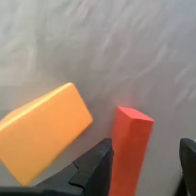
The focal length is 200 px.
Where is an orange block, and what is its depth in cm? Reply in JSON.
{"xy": [39, 133], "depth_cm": 9.8}
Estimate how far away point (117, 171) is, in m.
0.113
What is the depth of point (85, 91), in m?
0.130
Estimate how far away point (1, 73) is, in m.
0.113
